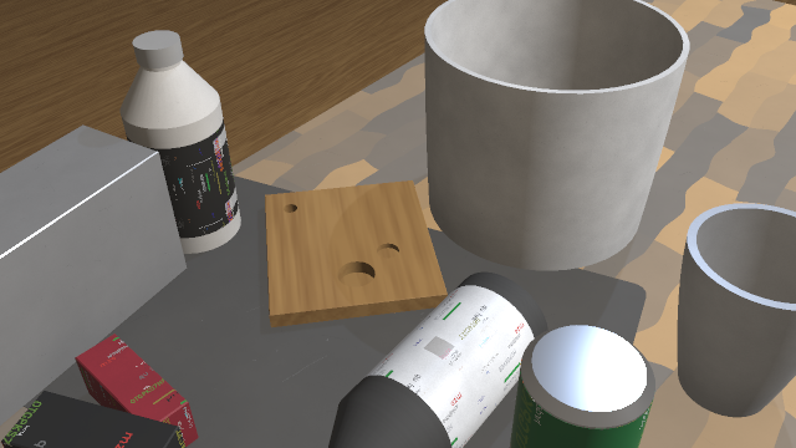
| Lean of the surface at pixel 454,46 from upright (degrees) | 1 deg |
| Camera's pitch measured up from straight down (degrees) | 52 deg |
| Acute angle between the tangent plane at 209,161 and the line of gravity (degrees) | 0 deg |
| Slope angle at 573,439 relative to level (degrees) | 90 deg |
